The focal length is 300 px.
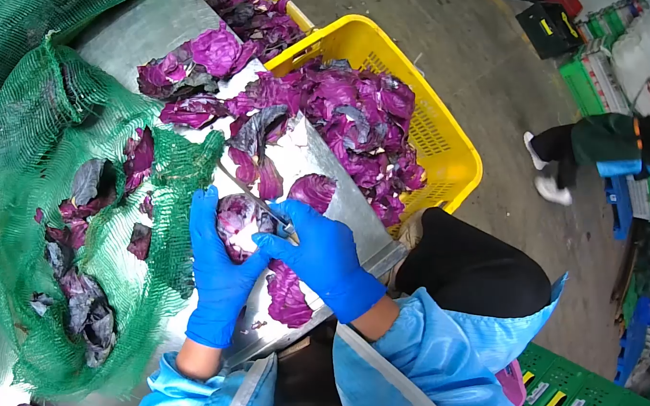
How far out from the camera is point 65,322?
1.038 ft

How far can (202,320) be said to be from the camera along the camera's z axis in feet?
1.019

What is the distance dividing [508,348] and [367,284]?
201 millimetres

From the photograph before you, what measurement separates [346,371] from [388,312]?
3.34 inches

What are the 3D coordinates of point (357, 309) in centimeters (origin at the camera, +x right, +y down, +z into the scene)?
(3.7, 11.8, 31.1)

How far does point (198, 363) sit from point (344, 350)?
0.574ft

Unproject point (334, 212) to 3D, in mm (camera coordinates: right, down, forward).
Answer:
(15, 14, 461)

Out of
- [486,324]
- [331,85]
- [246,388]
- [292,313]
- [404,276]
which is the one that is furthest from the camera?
[331,85]

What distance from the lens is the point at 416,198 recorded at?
3.129ft

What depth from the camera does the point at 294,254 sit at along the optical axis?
328 mm

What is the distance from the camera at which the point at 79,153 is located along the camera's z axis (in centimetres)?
39.0

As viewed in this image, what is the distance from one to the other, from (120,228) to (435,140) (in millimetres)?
849

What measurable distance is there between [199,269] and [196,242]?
0.034m

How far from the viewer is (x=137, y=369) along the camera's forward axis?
1.202 ft

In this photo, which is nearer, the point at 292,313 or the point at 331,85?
the point at 292,313

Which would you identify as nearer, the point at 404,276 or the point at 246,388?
the point at 246,388

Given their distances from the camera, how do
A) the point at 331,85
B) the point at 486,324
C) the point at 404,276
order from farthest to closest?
1. the point at 331,85
2. the point at 404,276
3. the point at 486,324

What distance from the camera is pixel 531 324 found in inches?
10.21

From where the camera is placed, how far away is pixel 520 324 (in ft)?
0.858

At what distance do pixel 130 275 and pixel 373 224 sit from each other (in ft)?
1.319

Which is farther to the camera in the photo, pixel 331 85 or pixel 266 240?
pixel 331 85

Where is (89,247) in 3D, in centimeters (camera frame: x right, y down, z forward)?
(-36.7, 6.1, 35.0)

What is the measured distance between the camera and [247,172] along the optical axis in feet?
1.383
